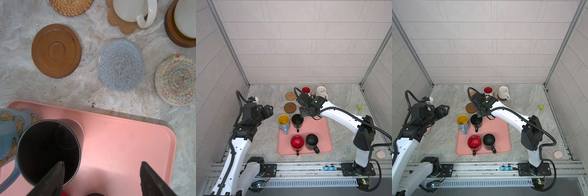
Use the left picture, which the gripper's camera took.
### Compute the distance from the fingertips to the dark wooden disc at (170, 32).
29 cm

### how far r the fingers from the grey-blue crochet coaster at (120, 65)
21 cm

### Please tell me the depth of the whitish crochet coaster at (179, 79) as seen from the camera.
25 cm

### If the end effector should aim straight at the whitish crochet coaster at (179, 79), what in-plane move is needed?
Right by 18 cm, up by 2 cm

### How far forward, along the gripper's axis, is the black mug at (43, 144) from the tips of the jaws?
9 cm

### Figure out whether the black mug at (43, 144) lies left or right of the hand.
Left

### image from the wrist: is it up or down to get on the paw-shaped coaster at (126, 27)
Up

### From the fingertips, how far forward (along the gripper axis) is the paw-shaped coaster at (126, 27)?
23 cm

